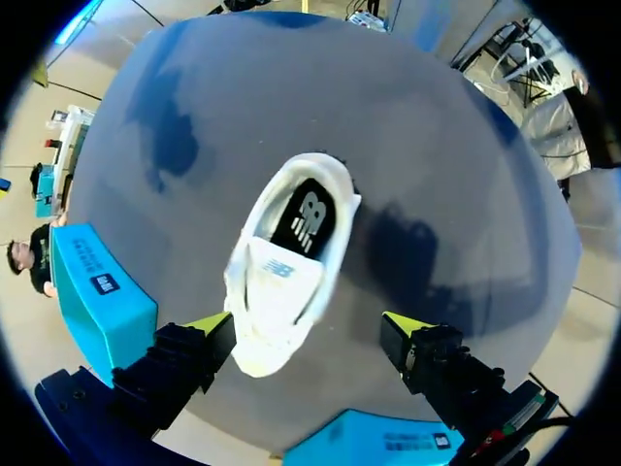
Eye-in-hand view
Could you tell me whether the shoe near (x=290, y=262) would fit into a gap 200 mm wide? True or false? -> True.
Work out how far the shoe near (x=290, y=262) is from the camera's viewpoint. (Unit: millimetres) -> Roughly 163 mm from the viewpoint.
